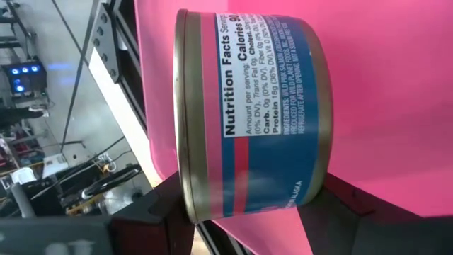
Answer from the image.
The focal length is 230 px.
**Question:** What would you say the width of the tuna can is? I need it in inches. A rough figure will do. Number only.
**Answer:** 2

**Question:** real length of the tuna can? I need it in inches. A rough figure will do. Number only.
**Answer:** 3

